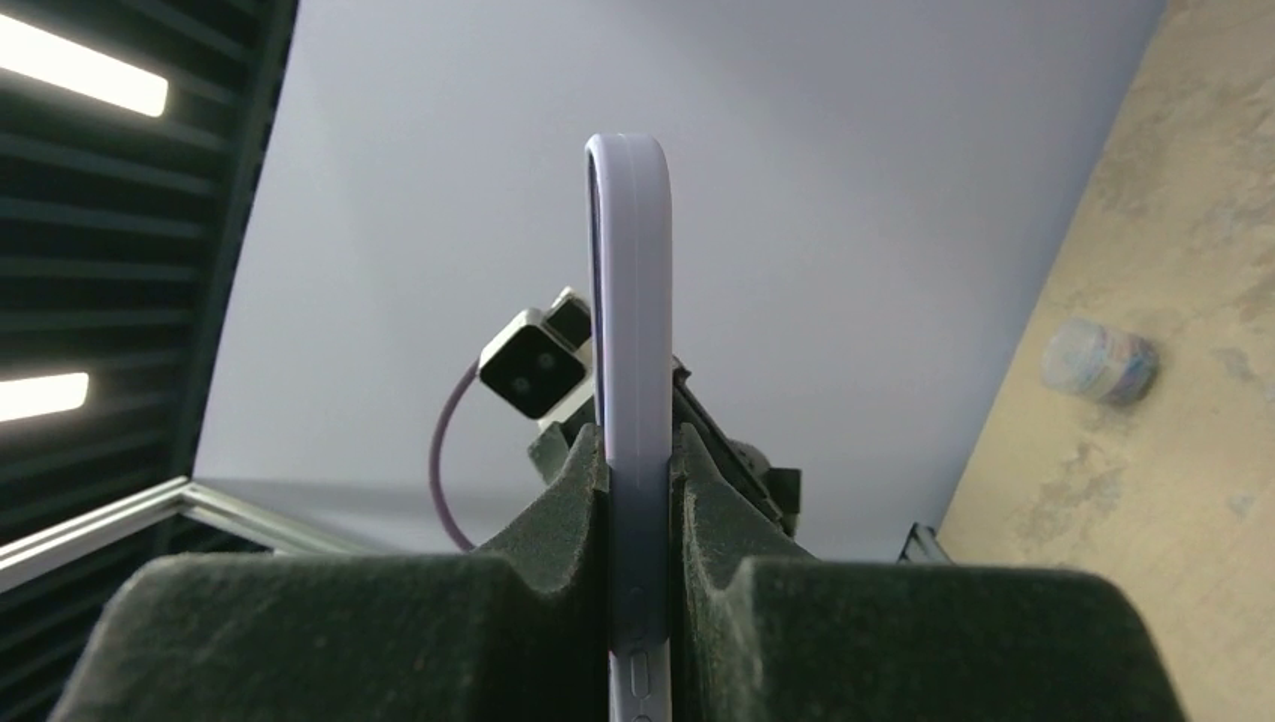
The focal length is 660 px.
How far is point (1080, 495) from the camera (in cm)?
51.2
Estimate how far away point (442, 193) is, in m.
0.78
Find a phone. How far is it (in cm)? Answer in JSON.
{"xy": [630, 196], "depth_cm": 10.4}
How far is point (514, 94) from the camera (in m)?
0.75
